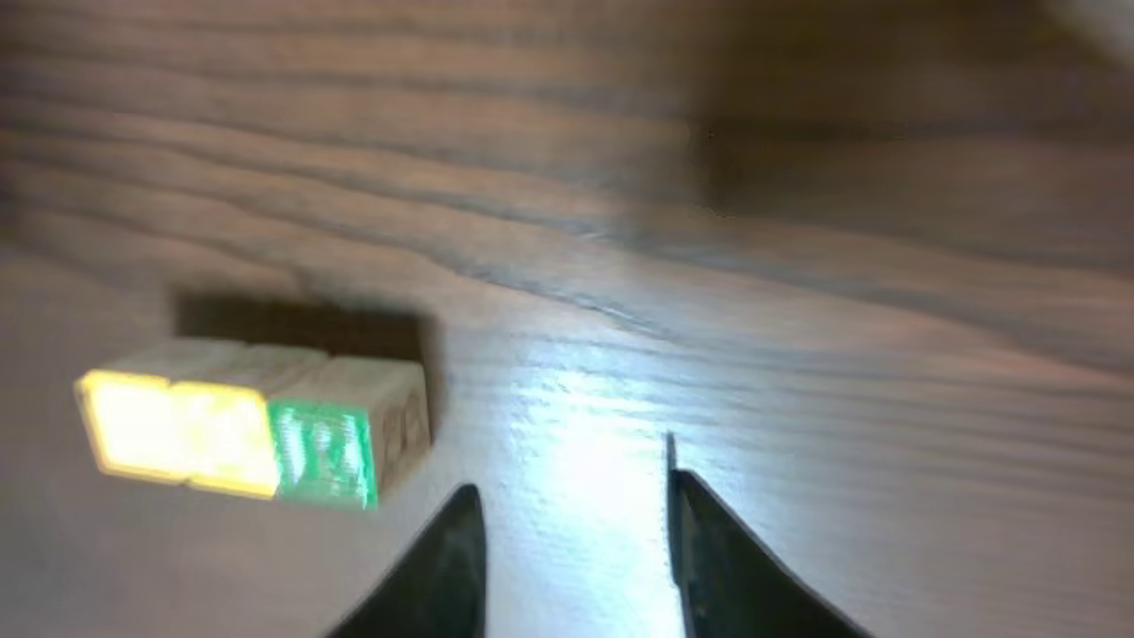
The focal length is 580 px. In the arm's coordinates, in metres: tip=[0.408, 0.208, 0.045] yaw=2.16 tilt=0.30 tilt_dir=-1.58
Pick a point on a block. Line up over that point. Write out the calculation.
Block: pixel (348, 415)
Where the gripper would land: (620, 390)
Error right in the image ≈ -0.062 m
Error up in the image ≈ -0.002 m
Image right, in the arm's axes = (cos(yaw), sin(yaw)) = (cos(2.16), sin(2.16)) = (-0.556, 0.831)
Image up, in the arm's axes = (-sin(yaw), cos(yaw)) = (-0.831, -0.556)
Move = error right * image right + error up * image up = -0.062 * (-0.556, 0.831) + (-0.002) * (-0.831, -0.556) = (0.036, -0.050) m
Goal = tip + move = (0.408, 0.208) + (0.036, -0.050) = (0.444, 0.158) m
Distance to move = sqrt(0.036^2 + (-0.050)^2) = 0.062 m
Lined up already (within 0.02 m)? 0.062 >= 0.02, so no
